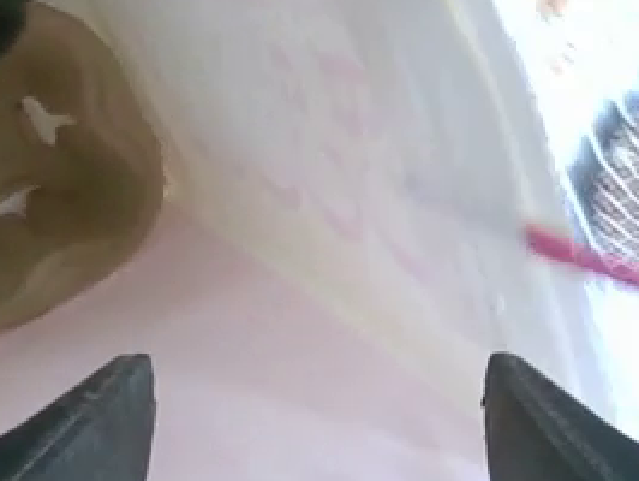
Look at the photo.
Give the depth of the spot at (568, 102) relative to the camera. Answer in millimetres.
549 millimetres.

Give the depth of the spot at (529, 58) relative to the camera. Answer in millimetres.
525 millimetres.

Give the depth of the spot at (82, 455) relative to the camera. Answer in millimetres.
106 millimetres.

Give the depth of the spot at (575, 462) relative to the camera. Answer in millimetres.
97 millimetres.

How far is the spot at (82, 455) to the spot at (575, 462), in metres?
0.054 metres.

